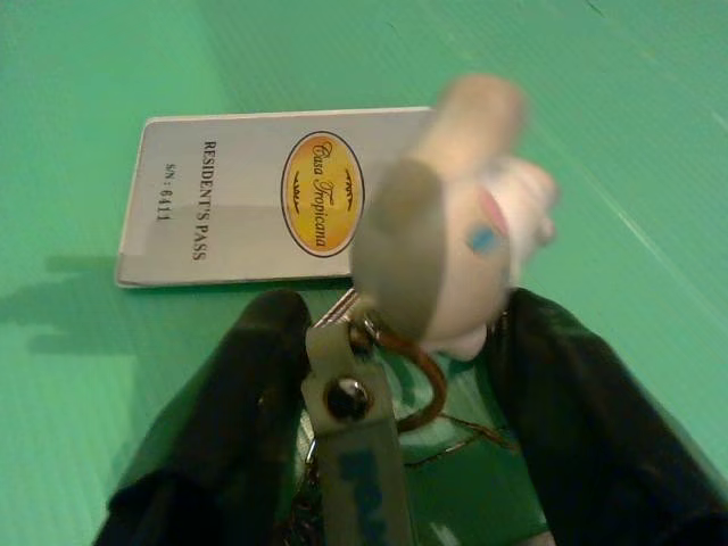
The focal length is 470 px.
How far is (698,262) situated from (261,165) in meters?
0.118

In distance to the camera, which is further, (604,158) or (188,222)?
(604,158)

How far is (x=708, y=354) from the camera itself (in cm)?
11.1

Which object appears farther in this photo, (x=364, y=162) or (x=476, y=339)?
(x=364, y=162)

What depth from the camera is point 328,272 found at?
109 millimetres

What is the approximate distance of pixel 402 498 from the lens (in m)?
0.079

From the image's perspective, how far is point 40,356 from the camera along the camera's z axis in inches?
4.12

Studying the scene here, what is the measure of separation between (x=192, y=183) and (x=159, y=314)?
0.111ft

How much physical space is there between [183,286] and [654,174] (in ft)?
0.442

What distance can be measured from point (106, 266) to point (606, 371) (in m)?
0.109

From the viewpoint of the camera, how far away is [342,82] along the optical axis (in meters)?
0.139

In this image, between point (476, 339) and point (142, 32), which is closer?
point (476, 339)

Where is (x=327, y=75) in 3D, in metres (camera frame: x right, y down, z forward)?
(-0.011, -0.062, 0.141)

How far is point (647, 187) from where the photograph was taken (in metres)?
0.133

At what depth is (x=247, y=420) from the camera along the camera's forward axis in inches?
2.63

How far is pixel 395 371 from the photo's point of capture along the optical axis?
0.338 ft

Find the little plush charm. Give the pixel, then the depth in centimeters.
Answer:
(456, 215), 7.0 centimeters

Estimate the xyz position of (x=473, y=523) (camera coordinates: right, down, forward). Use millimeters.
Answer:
(22, 49, 92)
